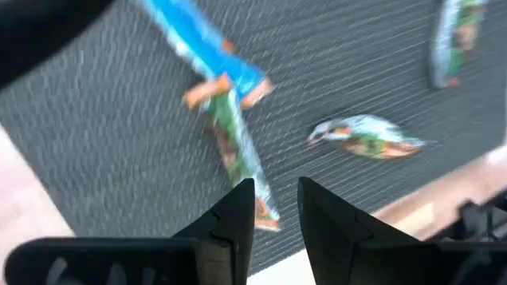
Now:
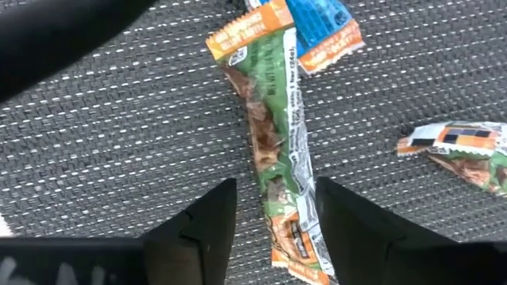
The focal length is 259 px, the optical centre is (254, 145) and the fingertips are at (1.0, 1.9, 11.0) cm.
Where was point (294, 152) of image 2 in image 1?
[245, 152]
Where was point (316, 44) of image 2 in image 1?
[248, 92]
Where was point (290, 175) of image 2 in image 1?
[245, 166]
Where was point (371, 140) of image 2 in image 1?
[291, 138]
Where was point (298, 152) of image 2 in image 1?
[248, 152]
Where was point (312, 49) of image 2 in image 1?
[246, 95]
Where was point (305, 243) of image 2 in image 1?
[261, 204]
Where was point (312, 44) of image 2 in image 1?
[246, 93]
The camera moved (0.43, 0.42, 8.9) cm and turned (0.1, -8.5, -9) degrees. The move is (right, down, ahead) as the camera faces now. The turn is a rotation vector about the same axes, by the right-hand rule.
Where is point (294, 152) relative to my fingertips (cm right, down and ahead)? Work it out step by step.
In image 1: (245, 152)
Lens distortion: small
Corrected for the turn = (245, 152) rotated by (-0.1, 8.5, 9) degrees = (282, 154)
Disparity in x = 282 - 294 = -12 px
Pixels from centre = 282 - 254 = 28 px
Depth = (focal length * move right - pixels from centre * move ahead) / disparity = (259 * 0.43 - 28 * 8.9) / (-12) = (111.37 - 249.2) / (-12) = -137.83 / (-12) = 11.5 cm
Right of the camera = (x - centre x) * depth / focal length = (294 - 254) * 11.5 / 259 = 1.8 cm
Down from the camera = (y - centre y) * depth / focal length = (152 - 145) * 11.5 / 259 = 0.3 cm
From the fingertips = (right, down, depth) - fingertips = (1.8, 0.3, 11.5) - (1.0, 1.9, 11.0) = (0.8, -1.6, 0.5) cm
Between the fingers? maybe
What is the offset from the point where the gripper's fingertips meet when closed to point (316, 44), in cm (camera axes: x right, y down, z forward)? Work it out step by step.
In image 1: (248, 92)
Lens distortion: small
Corrected for the turn = (248, 92) rotated by (-0.1, 8.5, 9) degrees = (295, 95)
Disparity in y = 95 - 44 = 51 px
Pixels from centre = 95 - 145 = -50 px
Depth = (focal length * move down - pixels from centre * move ahead) / disparity = (259 * 0.42 - (-50) * 8.9) / 51 = (108.78 - (-445)) / 51 = 553.78 / 51 = 10.9 cm
Right of the camera = (x - centre x) * depth / focal length = (316 - 254) * 10.9 / 259 = 2.6 cm
Down from the camera = (y - centre y) * depth / focal length = (44 - 145) * 10.9 / 259 = -4.3 cm
From the fingertips = (right, down, depth) - fingertips = (2.6, -4.3, 10.9) - (1.0, 1.9, 11.0) = (1.6, -6.2, -0.1) cm
Between the fingers? no
